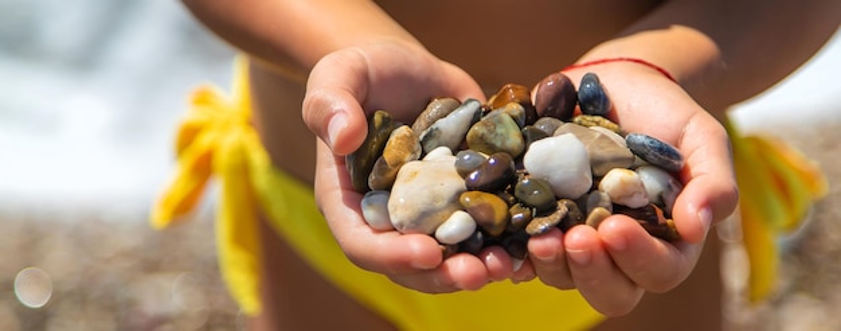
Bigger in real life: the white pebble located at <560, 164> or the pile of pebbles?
the pile of pebbles
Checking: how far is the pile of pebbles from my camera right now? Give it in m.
0.61 metres
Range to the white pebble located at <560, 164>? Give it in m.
0.59 metres
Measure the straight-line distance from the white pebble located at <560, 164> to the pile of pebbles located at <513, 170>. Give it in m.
0.02 metres
